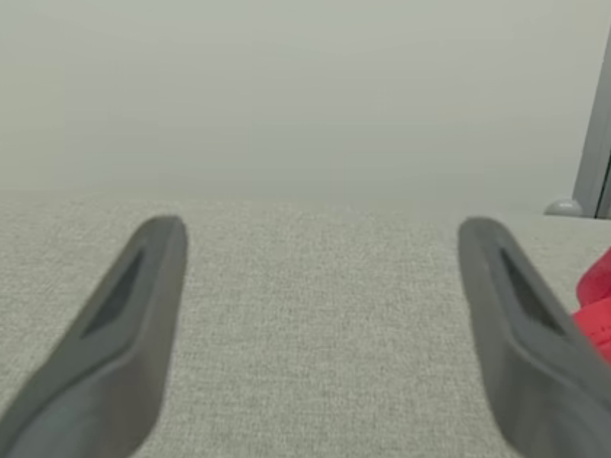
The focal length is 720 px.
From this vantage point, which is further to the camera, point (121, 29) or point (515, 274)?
point (121, 29)

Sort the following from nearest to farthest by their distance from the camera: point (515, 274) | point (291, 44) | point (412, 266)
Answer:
point (515, 274) < point (412, 266) < point (291, 44)

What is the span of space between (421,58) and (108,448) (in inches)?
26.20

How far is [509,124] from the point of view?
2.381ft

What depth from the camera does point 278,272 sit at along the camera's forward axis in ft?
1.26

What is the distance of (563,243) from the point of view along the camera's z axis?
42.1 centimetres

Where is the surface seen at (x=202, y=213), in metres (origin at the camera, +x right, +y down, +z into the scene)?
(-0.064, -0.011, 0.455)

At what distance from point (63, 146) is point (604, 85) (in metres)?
0.57

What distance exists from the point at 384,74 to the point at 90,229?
37.8cm

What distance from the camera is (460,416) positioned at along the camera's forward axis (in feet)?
0.94

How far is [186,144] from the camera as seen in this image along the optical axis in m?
0.77

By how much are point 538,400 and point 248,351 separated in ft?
0.84

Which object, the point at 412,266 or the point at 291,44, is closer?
the point at 412,266

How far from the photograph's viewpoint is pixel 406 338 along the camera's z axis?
33.1 centimetres

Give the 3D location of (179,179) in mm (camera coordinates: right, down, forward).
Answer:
(-136, -55, 783)

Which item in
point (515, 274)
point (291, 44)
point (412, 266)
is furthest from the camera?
point (291, 44)

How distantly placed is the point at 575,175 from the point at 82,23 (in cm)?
53.2

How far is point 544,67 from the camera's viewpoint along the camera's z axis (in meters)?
0.69

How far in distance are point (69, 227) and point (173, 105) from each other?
13.24 inches

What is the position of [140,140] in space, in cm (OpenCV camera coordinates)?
(-17.6, -9.6, 77.2)

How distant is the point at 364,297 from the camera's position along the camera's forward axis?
1.185 feet

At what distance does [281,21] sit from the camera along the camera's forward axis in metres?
0.69
